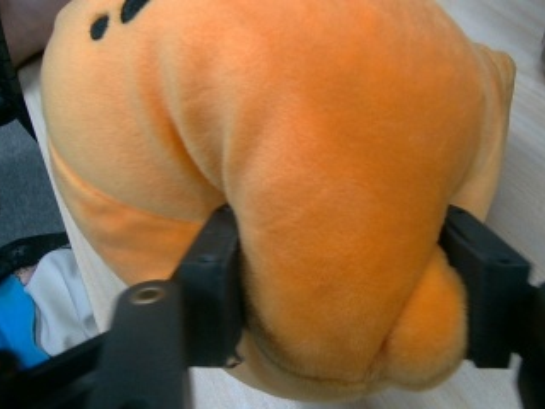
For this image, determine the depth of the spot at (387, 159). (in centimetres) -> It's about 6.5 centimetres away.
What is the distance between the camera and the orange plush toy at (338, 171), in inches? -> The camera is 2.5 inches from the orange plush toy at (338, 171).
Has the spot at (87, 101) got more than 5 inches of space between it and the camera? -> no
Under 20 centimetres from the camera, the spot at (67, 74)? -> yes
